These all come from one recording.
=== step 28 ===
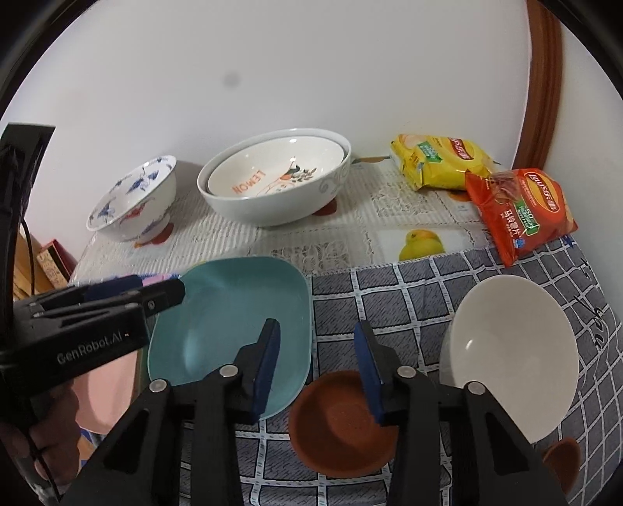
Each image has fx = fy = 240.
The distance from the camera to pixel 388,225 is 10.4 inches.
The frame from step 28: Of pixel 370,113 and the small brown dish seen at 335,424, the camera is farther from pixel 370,113.
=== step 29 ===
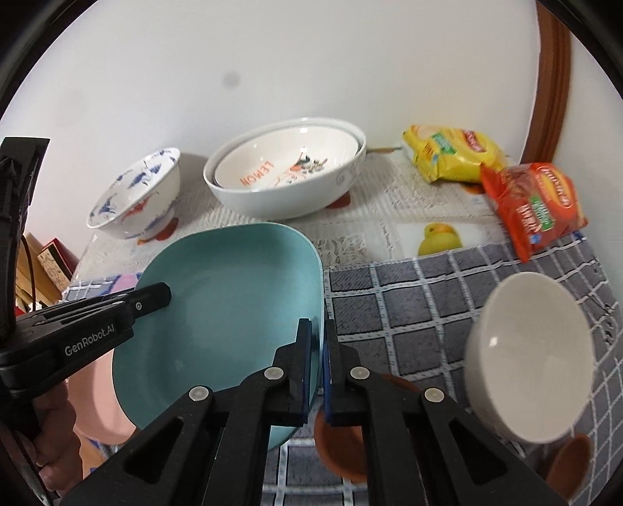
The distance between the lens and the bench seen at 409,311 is 7.3 inches.
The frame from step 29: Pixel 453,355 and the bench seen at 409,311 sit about 2.1 inches from each other.
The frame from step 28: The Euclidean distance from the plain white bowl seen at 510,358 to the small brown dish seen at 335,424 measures 5.7 inches.
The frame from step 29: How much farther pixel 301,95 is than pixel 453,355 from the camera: 5.4 inches.
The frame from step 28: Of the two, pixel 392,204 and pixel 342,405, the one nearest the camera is pixel 342,405.
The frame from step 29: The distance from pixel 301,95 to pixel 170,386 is 15.1 inches.
